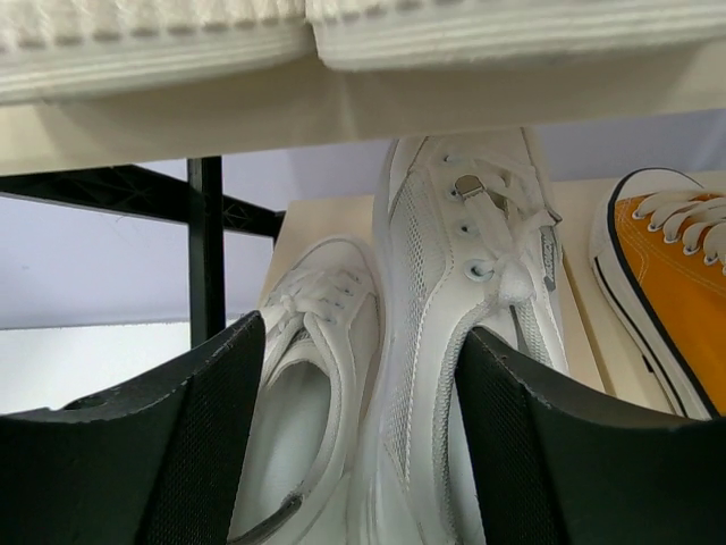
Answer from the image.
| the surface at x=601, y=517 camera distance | 6.0cm |
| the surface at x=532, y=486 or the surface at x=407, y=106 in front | the surface at x=532, y=486 |
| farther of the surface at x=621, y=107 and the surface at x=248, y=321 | the surface at x=248, y=321 |
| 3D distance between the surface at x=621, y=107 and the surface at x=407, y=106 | 5.0cm |
